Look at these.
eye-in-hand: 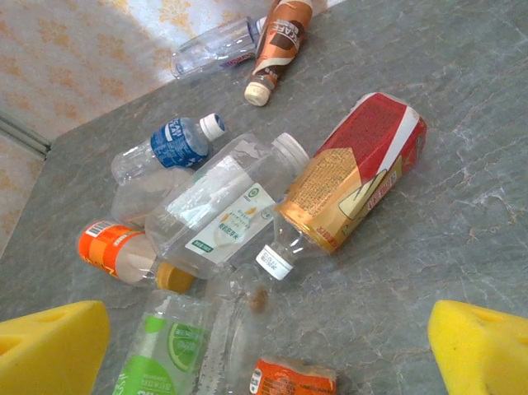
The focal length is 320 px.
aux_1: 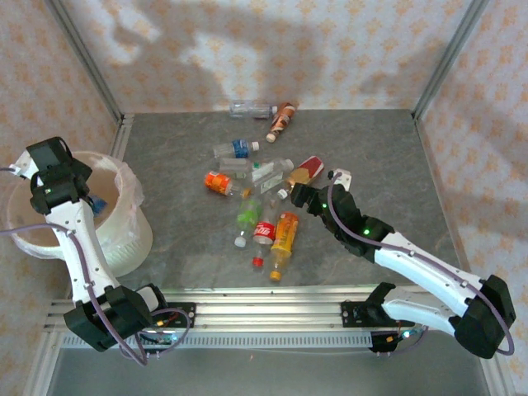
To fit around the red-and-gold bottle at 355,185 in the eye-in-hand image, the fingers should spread 65mm.
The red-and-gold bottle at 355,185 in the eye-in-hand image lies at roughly 258mm from the camera.
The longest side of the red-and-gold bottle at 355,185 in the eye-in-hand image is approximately 181mm.
